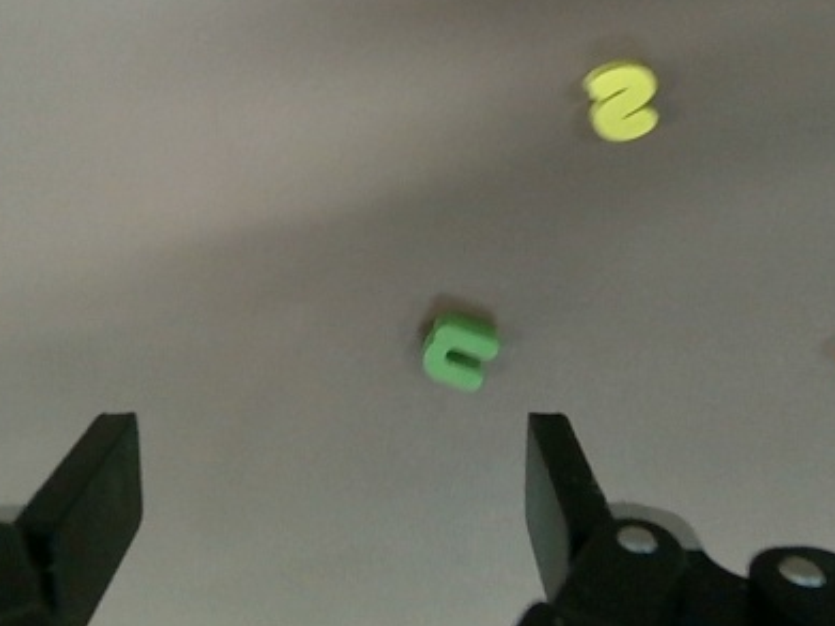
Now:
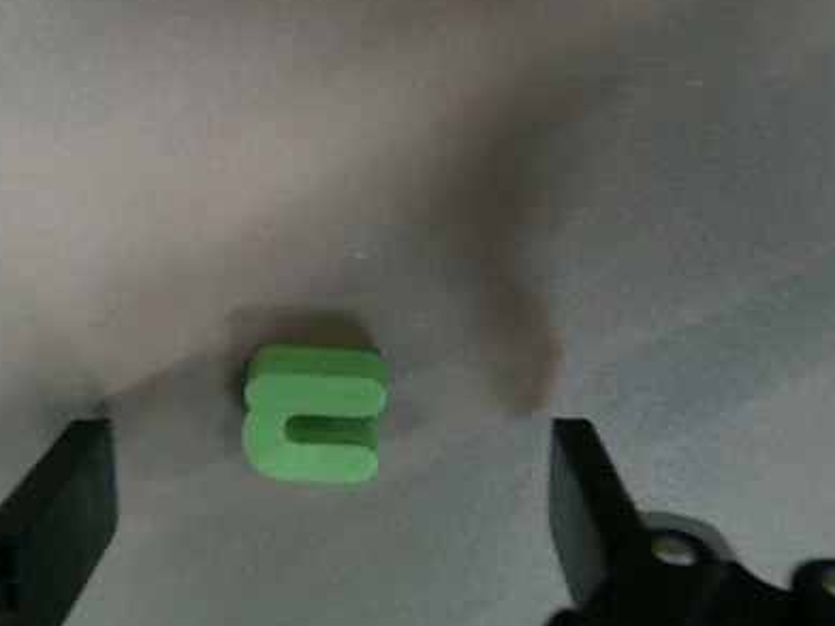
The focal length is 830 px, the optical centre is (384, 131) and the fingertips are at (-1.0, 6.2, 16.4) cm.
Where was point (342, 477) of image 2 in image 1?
[463, 386]
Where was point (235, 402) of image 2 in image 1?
[421, 337]
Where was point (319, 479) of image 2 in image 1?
[452, 384]
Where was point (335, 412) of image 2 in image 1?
[471, 352]
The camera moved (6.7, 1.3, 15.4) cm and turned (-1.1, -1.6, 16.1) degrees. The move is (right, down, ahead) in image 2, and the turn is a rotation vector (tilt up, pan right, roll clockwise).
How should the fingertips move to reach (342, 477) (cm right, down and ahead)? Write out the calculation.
Same point in image 1: (463, 386)
Lens distortion: small
With the camera's turn undone = (463, 386) rotated by (1.1, 1.6, -16.1) degrees = (551, 335)
Shift in x = 551 - 342 = 209 px
Pixels from centre = 551 - 384 = 167 px
Depth = (focal length × move right - pixels from centre × move ahead) / shift = (830 × 6.7 - 167 × 15.4) / 209 = (5561 - 2571.8) / 209 = 2989.2 / 209 = 14.3 cm
Right of the camera = (x - centre x) × depth / focal length = (342 - 384) × 14.3 / 830 = -0.7 cm
Down from the camera = (y - centre y) × depth / focal length = (477 - 131) × 14.3 / 830 = 6.0 cm
Offset = (right, down, depth) - fingertips = (-0.7, 6.0, 14.3) - (-1.0, 6.2, 16.4) = (0.3, -0.2, -2.1) cm
Would closing now pinch that exact spot? yes
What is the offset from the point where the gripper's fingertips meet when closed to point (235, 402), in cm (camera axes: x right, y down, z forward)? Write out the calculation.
Same point in image 1: (421, 337)
Lens distortion: small
With the camera's turn undone = (421, 337) rotated by (1.1, 1.6, -16.1) degrees = (497, 299)
Shift in x = 497 - 235 = 262 px
Pixels from centre = 497 - 384 = 113 px
Depth = (focal length × move right - pixels from centre × move ahead) / shift = (830 × 6.7 - 113 × 15.4) / 262 = (5561 - 1740.2) / 262 = 3820.8 / 262 = 14.6 cm
Right of the camera = (x - centre x) × depth / focal length = (235 - 384) × 14.6 / 830 = -2.6 cm
Down from the camera = (y - centre y) × depth / focal length = (402 - 131) × 14.6 / 830 = 4.8 cm
Offset = (right, down, depth) - fingertips = (-2.6, 4.8, 14.6) - (-1.0, 6.2, 16.4) = (-1.6, -1.4, -1.8) cm
Would closing now pinch that exact spot? maybe
